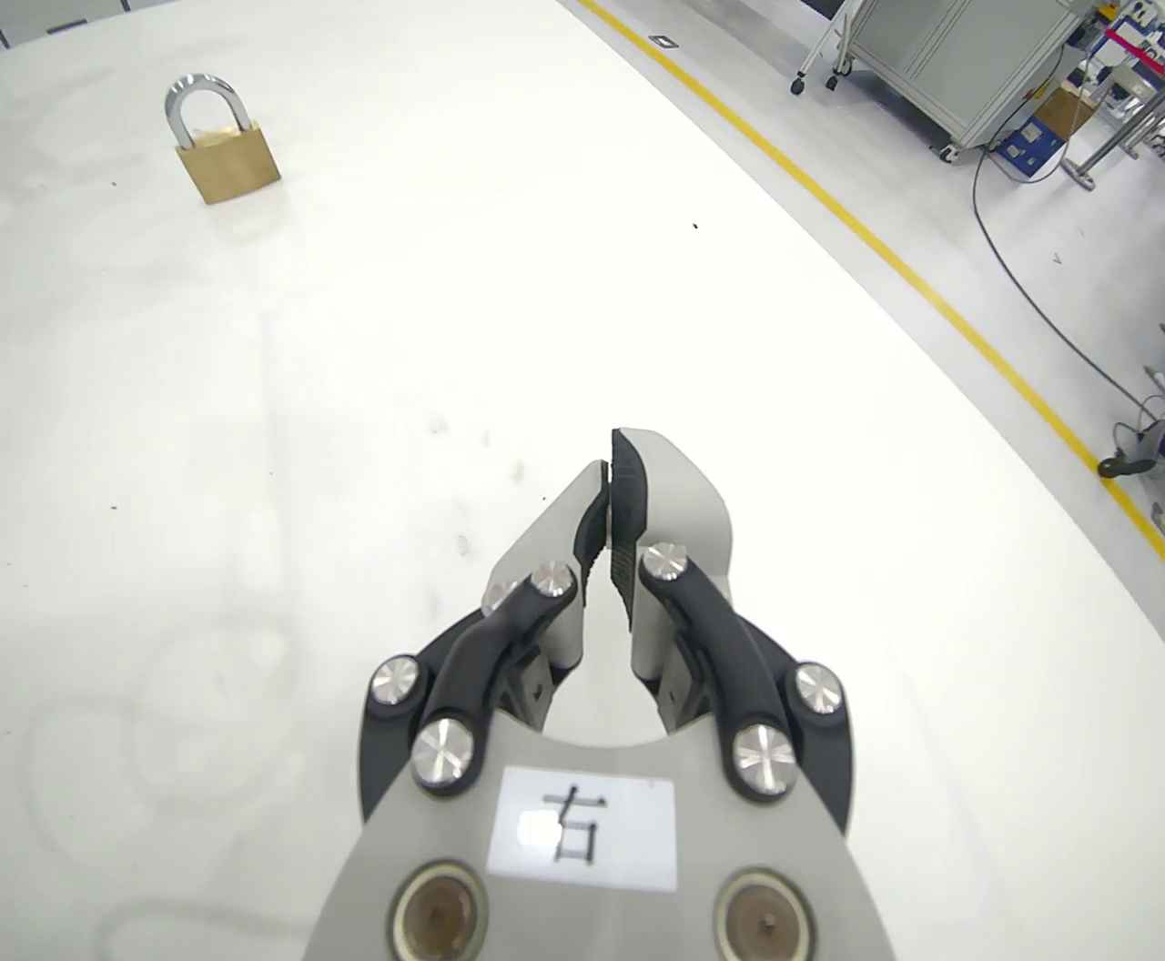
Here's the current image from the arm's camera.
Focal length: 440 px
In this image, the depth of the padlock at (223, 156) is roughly 21.7 centimeters.
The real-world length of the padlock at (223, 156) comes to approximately 6.2 centimeters.
